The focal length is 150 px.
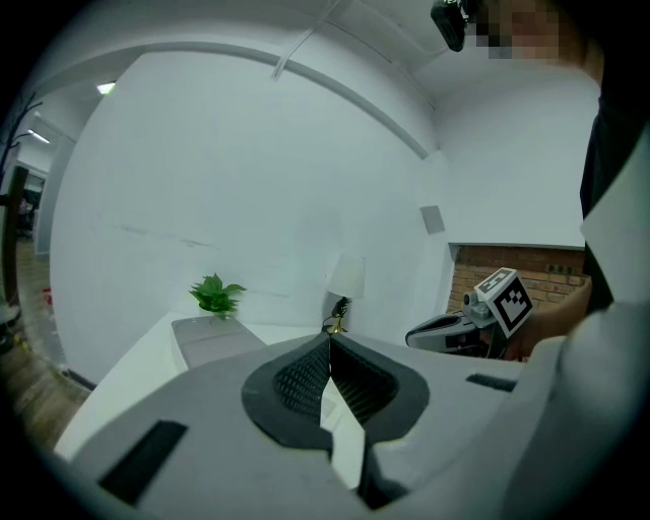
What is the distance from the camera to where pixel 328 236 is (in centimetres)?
73.5

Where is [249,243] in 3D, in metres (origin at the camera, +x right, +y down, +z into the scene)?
(-0.312, -0.064, 0.581)

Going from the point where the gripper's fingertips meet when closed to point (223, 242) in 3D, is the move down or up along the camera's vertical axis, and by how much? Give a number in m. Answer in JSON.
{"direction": "up", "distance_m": 0.120}

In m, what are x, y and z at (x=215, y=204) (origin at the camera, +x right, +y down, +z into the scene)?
(-0.436, -0.215, 0.511)

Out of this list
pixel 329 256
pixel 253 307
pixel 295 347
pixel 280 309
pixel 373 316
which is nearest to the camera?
pixel 295 347

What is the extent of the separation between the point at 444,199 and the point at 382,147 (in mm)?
648

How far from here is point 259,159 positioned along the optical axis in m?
0.565

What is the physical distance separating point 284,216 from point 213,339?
51.7cm

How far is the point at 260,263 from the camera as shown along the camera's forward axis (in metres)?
0.607

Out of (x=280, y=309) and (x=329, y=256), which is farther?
(x=329, y=256)

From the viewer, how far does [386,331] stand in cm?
98.1

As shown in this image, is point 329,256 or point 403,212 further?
point 403,212

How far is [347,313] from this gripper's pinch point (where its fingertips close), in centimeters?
75.6

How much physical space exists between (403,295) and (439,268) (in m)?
0.347

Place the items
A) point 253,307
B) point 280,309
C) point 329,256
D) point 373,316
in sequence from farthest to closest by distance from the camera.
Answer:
point 373,316, point 329,256, point 280,309, point 253,307

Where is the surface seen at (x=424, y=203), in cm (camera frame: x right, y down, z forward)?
(77.4, -44.1, 106.1)

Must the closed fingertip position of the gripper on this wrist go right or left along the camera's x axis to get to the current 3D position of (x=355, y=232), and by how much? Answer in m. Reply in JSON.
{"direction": "right", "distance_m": 0.150}

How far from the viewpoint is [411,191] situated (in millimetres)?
1012

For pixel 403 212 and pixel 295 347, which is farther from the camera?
pixel 403 212

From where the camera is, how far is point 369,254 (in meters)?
0.853

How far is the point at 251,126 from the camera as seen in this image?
52.6cm

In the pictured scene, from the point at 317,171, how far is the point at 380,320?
959mm

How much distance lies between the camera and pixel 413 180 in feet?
3.353

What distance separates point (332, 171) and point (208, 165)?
570 mm

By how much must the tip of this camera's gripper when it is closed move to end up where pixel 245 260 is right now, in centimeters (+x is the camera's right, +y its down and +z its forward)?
(-33.7, -4.7, 46.9)

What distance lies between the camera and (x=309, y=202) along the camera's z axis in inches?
26.74

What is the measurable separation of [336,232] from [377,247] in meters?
0.288
